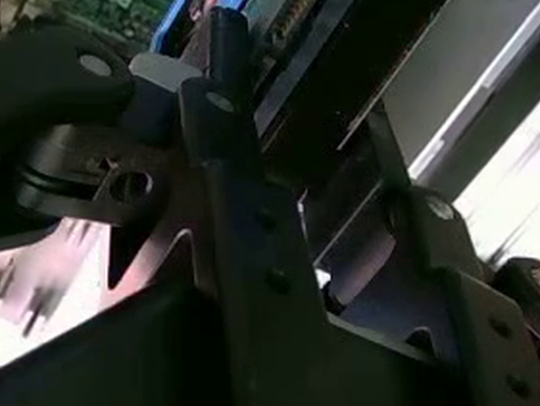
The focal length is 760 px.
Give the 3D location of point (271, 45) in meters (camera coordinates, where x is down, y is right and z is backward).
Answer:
(-0.029, 0.000, -0.139)

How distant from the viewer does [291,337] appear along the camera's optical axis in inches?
3.10

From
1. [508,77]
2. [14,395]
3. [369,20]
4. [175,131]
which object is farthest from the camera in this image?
[508,77]

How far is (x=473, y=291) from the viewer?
0.337 ft

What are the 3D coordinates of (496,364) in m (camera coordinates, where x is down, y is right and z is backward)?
(0.019, 0.026, -0.091)

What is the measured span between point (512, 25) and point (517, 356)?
1.001ft

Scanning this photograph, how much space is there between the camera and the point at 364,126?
141 mm

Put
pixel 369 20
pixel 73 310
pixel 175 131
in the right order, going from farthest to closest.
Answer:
pixel 73 310, pixel 369 20, pixel 175 131

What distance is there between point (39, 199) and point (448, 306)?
0.06 meters

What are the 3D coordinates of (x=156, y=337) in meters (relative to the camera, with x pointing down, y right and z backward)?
(0.014, -0.012, -0.079)

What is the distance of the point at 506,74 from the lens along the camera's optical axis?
1.104 ft

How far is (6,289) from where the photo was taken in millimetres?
617

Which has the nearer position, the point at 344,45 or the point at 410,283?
the point at 410,283

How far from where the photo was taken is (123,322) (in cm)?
7.8

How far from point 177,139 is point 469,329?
46 millimetres

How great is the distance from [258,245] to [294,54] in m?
0.06

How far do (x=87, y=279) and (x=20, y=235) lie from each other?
529 millimetres

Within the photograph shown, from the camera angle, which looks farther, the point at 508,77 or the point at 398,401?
the point at 508,77

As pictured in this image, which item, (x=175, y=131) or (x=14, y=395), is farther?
(x=175, y=131)

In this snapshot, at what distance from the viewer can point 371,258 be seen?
0.417ft

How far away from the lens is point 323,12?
0.13 metres

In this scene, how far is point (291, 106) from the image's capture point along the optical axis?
13.9 cm

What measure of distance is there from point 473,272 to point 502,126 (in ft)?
0.81
